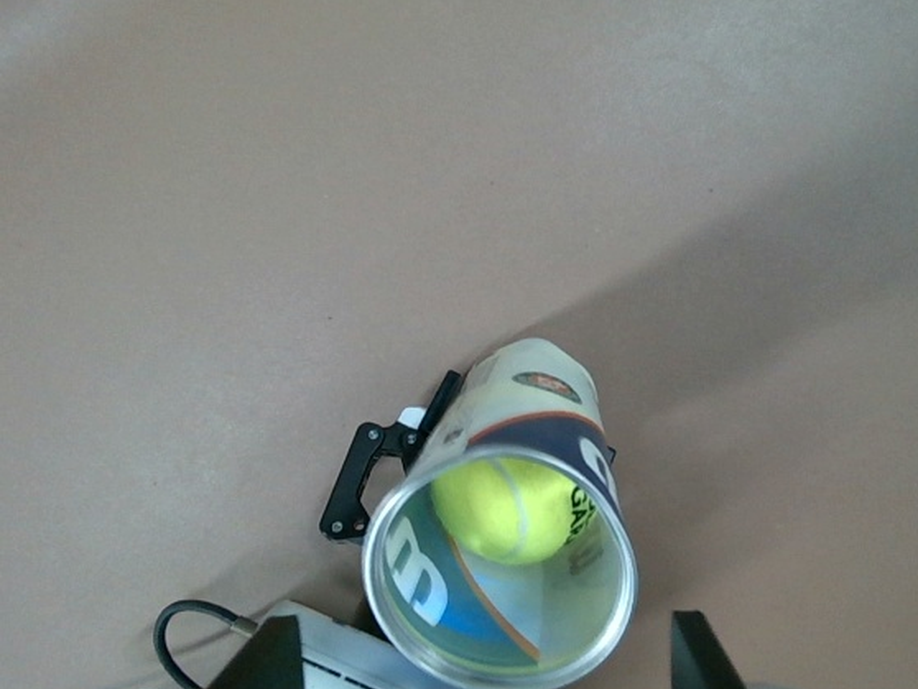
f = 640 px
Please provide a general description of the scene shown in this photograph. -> A clear cylindrical container with a printed label and a metallic rim lies open towards the camera, with a tennis ball visible inside it. Black mechanical parts, a pale device and a dark cable are visible beside and below the container. The background is a plain, brownish-grey surface on which a soft shadow falls.
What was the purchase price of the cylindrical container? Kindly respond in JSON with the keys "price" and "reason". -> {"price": null, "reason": "The purchase price cannot be determined from the photograph."}
Tell the distance of the fingers tips to the tennis ball at pixel (507, 507). Answer in m. A rough figure will do. Use a full sentence. -> Measured from the fingertips, the tennis ball at pixel (507, 507) is 0.08 meters away.
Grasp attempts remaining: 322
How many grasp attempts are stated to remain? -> There are 322 grasp attempts remaining.
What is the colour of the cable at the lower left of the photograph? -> Black or dark grey
